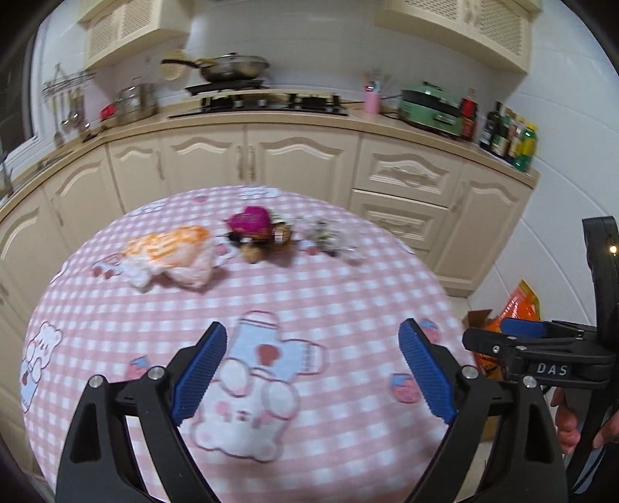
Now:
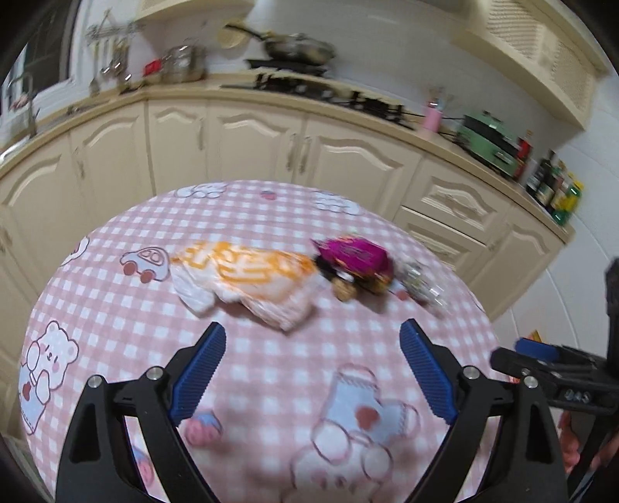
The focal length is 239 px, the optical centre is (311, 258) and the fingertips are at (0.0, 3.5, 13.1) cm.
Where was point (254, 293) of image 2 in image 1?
[170, 262]
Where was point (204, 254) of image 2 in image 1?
[139, 244]
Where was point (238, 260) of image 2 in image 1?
[160, 241]
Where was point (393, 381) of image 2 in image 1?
[297, 322]
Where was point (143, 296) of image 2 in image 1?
[106, 287]
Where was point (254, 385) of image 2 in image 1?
[175, 333]
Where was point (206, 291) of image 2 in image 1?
[143, 270]
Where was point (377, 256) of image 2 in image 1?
[261, 215]
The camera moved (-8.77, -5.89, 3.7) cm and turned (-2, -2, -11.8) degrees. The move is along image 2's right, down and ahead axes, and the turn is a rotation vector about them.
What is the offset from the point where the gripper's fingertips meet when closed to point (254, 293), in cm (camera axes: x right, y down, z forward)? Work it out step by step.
Match in image 1: (170, 262)
Lens distortion: too large to triangulate
Estimated depth ≈ 17.9 cm
Right of the camera ≈ -4.4 cm
Down from the camera ≈ 2.7 cm
From the fingertips = (right, down, depth) - fingertips = (-4.4, 2.7, 17.9) - (0.0, 3.5, 13.1) = (-4.4, -0.8, 4.8) cm
Is that point where the fingertips would close? no
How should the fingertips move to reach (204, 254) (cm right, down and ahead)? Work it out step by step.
Match in image 1: (139, 244)
Lens distortion: too large to triangulate
Estimated depth ≈ 18.7 cm
Right of the camera ≈ -9.1 cm
Down from the camera ≈ -0.4 cm
From the fingertips = (right, down, depth) - fingertips = (-9.1, -0.4, 18.7) - (0.0, 3.5, 13.1) = (-9.1, -3.9, 5.6) cm
Is that point where the fingertips would close? no
